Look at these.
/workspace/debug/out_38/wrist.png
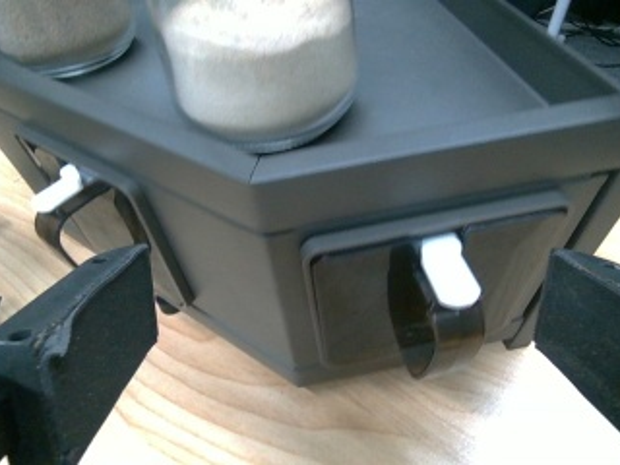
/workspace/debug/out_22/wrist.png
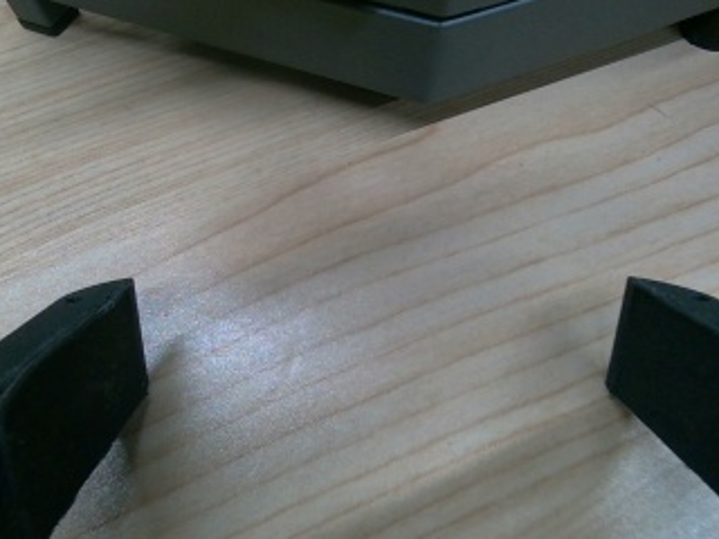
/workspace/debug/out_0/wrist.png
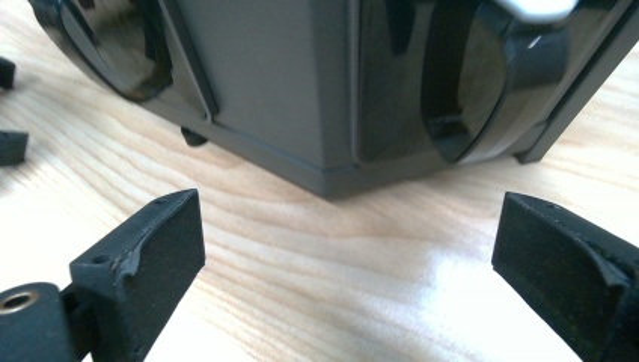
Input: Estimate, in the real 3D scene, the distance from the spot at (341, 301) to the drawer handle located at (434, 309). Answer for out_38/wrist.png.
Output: 0.033 meters
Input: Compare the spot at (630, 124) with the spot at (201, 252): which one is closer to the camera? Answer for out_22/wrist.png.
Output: the spot at (201, 252)
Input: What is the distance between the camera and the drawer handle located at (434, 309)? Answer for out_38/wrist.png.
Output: 0.116 meters
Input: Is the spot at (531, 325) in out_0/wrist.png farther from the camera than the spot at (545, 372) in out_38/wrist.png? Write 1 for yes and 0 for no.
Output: 0
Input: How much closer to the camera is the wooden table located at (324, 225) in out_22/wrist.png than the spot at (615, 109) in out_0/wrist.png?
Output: 0.073 meters
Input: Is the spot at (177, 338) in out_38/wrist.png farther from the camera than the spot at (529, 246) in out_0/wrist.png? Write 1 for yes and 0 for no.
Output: 1
